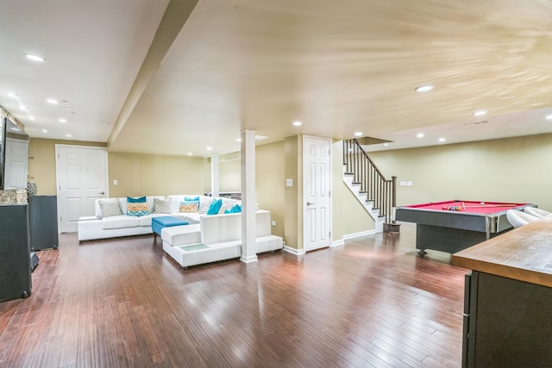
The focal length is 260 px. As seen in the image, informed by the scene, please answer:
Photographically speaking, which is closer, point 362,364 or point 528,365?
point 528,365

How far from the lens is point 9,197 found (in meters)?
4.09

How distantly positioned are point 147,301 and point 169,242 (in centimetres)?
171

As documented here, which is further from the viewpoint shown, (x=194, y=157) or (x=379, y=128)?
(x=194, y=157)

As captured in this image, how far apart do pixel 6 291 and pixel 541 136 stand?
31.9 feet

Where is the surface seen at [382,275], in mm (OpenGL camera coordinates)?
(1492, -1280, -3594)

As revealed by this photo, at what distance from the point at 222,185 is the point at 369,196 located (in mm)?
5758

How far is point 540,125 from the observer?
4.93m

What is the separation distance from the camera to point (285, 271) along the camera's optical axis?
3828 mm

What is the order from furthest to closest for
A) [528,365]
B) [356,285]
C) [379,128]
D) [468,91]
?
[379,128] > [356,285] > [468,91] > [528,365]

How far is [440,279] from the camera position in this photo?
343 cm

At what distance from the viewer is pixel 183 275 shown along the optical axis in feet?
12.0

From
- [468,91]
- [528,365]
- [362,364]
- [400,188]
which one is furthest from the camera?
[400,188]

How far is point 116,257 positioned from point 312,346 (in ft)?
13.0

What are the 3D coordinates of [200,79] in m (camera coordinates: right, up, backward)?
(-0.62, 0.86, -2.11)

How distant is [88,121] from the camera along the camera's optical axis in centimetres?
477

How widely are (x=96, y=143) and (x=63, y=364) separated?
6.70 meters

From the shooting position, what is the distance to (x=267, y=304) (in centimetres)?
275

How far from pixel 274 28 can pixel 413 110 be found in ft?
7.93

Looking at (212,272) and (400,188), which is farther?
(400,188)

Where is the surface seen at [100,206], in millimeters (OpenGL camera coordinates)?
(-4286, -548, -6266)

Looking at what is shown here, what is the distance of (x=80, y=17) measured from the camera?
1729 mm

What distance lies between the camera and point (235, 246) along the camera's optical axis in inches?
171
